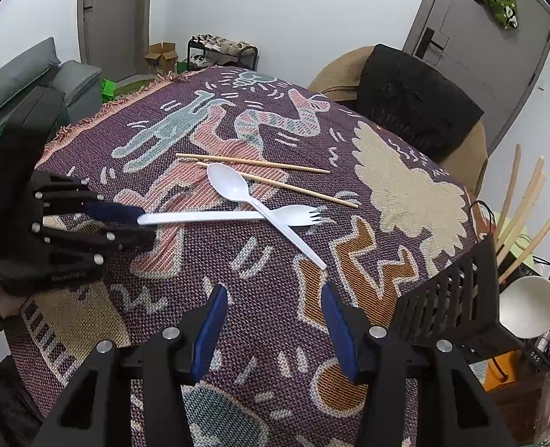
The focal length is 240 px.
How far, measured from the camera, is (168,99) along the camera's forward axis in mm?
350

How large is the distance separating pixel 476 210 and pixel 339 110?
1.137 feet

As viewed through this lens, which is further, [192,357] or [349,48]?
[349,48]

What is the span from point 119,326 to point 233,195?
0.161m

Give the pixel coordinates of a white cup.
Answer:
(527,306)

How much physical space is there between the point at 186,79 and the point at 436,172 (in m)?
0.536

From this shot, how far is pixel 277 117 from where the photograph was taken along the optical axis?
35.9 centimetres

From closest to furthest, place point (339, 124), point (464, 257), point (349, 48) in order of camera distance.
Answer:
1. point (464, 257)
2. point (339, 124)
3. point (349, 48)

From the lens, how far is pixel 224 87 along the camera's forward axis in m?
0.401

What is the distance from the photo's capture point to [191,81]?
40.1cm

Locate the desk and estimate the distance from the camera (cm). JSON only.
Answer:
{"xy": [408, 179], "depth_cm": 33.6}

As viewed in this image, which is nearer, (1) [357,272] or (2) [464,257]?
(2) [464,257]

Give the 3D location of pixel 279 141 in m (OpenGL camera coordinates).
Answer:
(0.007, 0.115, -0.318)

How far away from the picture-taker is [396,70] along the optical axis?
424 mm

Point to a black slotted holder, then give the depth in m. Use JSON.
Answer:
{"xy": [454, 302], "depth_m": 0.120}

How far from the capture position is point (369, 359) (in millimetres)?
63

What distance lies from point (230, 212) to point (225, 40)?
194.2 centimetres

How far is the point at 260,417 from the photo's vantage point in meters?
0.129

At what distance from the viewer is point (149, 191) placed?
0.227 metres

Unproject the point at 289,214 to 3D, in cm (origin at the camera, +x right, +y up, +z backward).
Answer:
(1.4, 0.9, -23.8)
